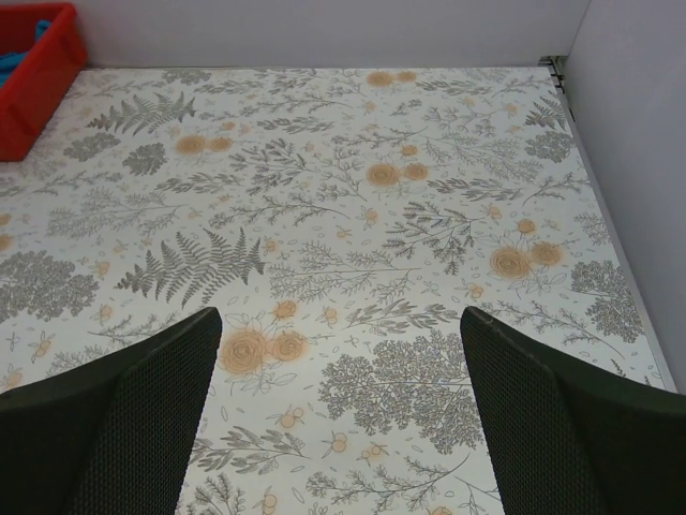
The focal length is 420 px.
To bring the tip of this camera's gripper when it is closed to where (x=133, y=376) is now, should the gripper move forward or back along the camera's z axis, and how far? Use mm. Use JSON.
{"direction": "back", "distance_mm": 61}

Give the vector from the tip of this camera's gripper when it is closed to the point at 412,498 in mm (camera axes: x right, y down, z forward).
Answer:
(53, 159, 167)

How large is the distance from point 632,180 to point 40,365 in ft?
2.10

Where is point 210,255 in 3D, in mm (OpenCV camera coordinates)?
(-143, -7, 454)

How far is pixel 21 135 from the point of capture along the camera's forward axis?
1.803 ft

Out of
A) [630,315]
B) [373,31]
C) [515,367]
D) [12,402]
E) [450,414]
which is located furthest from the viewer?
[373,31]

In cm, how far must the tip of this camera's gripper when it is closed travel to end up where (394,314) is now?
26.2

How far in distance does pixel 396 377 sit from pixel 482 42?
21.12 inches

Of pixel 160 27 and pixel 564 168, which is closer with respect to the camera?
pixel 564 168

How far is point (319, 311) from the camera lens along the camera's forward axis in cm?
41.0

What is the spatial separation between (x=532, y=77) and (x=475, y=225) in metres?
0.30

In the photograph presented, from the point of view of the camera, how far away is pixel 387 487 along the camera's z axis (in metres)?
0.32

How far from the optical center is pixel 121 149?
561 millimetres

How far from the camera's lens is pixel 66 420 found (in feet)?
0.22

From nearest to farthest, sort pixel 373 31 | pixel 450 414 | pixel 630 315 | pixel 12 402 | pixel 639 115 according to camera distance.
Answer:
pixel 12 402
pixel 450 414
pixel 630 315
pixel 639 115
pixel 373 31

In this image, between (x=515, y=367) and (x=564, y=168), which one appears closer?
(x=515, y=367)

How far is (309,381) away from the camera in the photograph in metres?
0.37

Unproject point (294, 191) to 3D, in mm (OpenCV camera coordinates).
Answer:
(-58, -84, 501)

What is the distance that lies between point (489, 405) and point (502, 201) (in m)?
0.40

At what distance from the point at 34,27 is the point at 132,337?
58.2 cm

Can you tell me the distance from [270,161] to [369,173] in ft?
0.42

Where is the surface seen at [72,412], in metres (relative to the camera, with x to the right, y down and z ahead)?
(-0.045, 0.025, 0.069)

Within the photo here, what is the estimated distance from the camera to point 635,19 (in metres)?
0.48

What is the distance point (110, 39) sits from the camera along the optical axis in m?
0.67

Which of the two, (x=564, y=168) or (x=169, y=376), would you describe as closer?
(x=169, y=376)

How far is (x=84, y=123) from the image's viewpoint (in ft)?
1.96

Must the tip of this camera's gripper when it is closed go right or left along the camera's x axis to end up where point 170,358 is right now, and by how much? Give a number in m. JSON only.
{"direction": "left", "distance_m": 0.043}
